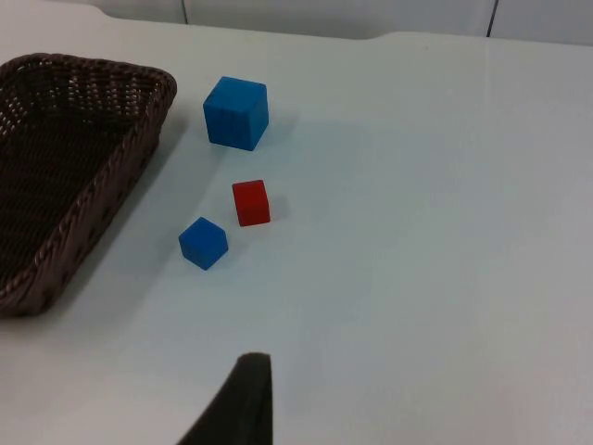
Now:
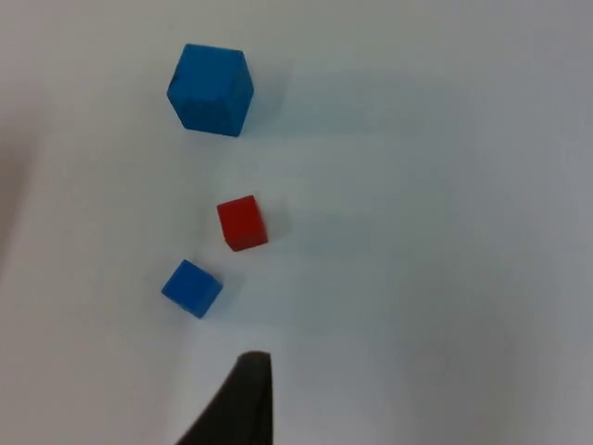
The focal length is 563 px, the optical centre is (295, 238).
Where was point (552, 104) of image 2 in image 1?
[505, 149]
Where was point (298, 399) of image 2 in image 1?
[285, 335]
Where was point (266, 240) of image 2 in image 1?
[268, 220]
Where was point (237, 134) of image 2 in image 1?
[252, 150]
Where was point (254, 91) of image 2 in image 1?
[269, 124]
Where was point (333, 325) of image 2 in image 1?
[320, 284]
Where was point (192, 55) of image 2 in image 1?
[226, 83]
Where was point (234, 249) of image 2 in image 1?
[242, 224]
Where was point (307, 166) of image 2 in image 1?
[307, 174]
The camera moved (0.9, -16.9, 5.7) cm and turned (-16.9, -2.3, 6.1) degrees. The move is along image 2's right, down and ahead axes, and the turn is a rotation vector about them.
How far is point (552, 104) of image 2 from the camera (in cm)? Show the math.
Match in image 1: (505, 149)
Lens distortion: small
Without the rotation = (505, 149) rotated by (16.9, 2.3, -6.1) degrees = (534, -65)
Disparity in y = -65 − 104 = -169 px
Pixels from centre = -65 − 238 = -303 px
Depth = (focal length × move down − pixels from centre × move ahead) ÷ disparity = (563 × (-16.9) − (-303) × 5.7) ÷ (-169) = (-9514.7 − (-1727.1)) ÷ (-169) = -7787.6 ÷ (-169) = 46.1 cm
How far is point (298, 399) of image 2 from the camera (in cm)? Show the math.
Match in image 1: (285, 335)
Lens distortion: small
Without the rotation = (285, 335) rotated by (16.9, 2.3, -6.1) degrees = (309, 167)
Disparity in y = 167 − 399 = -232 px
Pixels from centre = 167 − 238 = -71 px
Depth = (focal length × move down − pixels from centre × move ahead) ÷ disparity = (563 × (-16.9) − (-71) × 5.7) ÷ (-232) = (-9514.7 − (-404.7)) ÷ (-232) = -9110 ÷ (-232) = 39.3 cm
